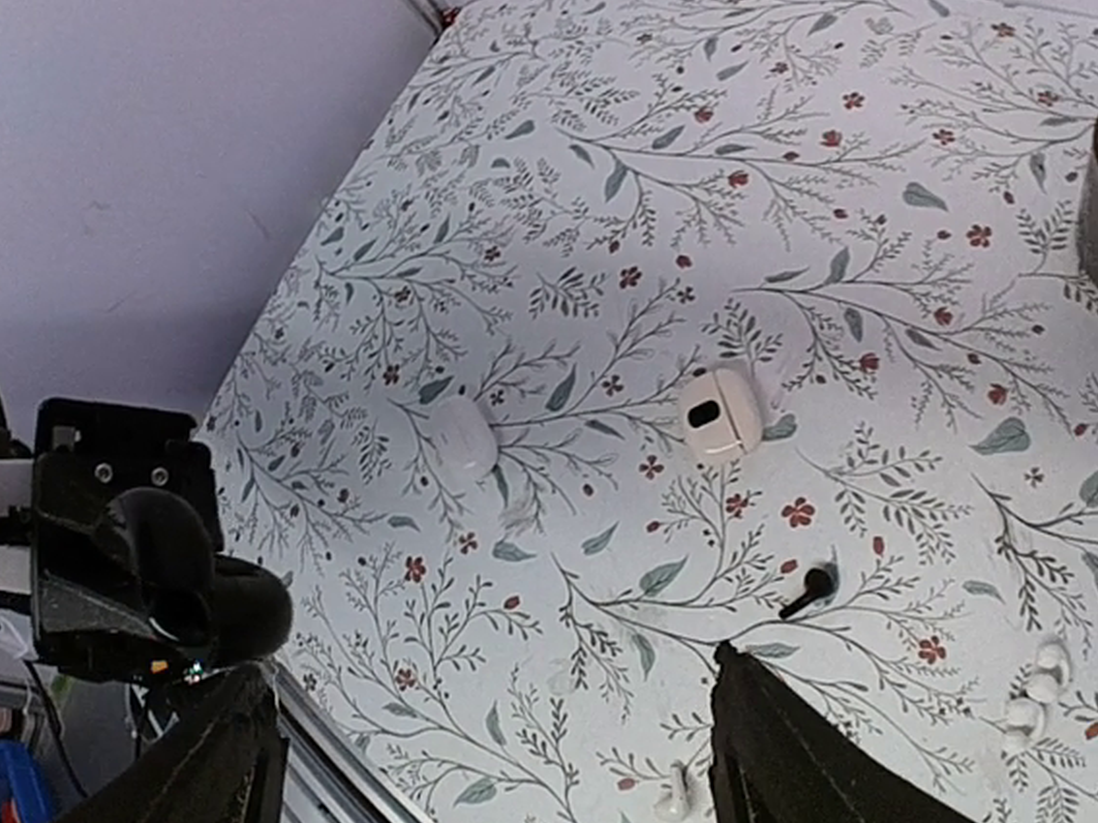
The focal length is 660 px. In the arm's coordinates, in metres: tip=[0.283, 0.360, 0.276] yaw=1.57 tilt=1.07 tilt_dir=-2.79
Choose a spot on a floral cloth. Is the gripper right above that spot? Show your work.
Floral cloth: pixel (798, 184)
Going straight down, the gripper lands at: (771, 680)
Offset right in the image: about 0.084 m
Offset up in the image: about 0.296 m
Image right, in the arm's axes = (cos(yaw), sin(yaw)) = (cos(1.57), sin(1.57)) = (0.001, 1.000)
Image up, in the arm's axes = (-sin(yaw), cos(yaw)) = (-1.000, 0.001)
Move = offset right * image right + offset up * image up = 0.084 * (0.001, 1.000) + 0.296 * (-1.000, 0.001) = (-0.296, 0.084) m
New position = tip + move = (0.283, 0.360) + (-0.296, 0.084) = (-0.013, 0.444) m
Distance to move = sqrt((-0.296)^2 + 0.084^2) = 0.308 m
Lined up (within 0.02 m)? 0.308 >= 0.02, so no
